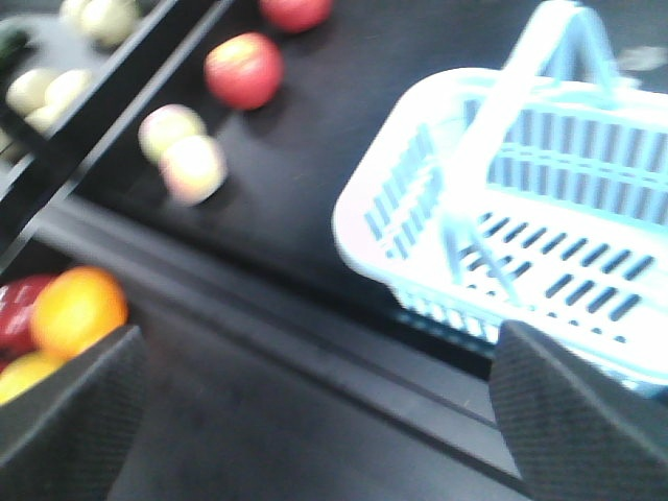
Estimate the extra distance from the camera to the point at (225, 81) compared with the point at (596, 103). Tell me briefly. Around 11.9 inches, I think.
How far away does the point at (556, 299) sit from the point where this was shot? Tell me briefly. The camera is 18.3 inches from the point at (556, 299).
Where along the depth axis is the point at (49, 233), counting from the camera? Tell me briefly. Looks like 25.5 inches.
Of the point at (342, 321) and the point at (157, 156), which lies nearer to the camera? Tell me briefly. The point at (342, 321) is nearer the lens.
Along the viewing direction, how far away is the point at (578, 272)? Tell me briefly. The depth is 18.5 inches.
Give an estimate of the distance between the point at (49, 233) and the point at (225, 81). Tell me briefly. Approximately 11.6 inches.
